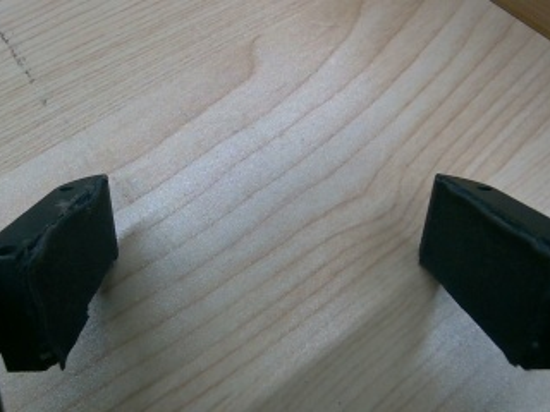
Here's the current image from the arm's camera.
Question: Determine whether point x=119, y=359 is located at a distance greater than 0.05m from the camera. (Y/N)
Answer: Y.

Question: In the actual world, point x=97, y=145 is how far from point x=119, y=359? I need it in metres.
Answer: I'd say 0.062m.

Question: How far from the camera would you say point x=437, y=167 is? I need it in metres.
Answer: Somewhere near 0.115m.

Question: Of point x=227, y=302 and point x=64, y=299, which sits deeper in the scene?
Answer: Point x=227, y=302, by depth.

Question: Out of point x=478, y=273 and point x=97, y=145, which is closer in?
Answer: Looks like point x=478, y=273.

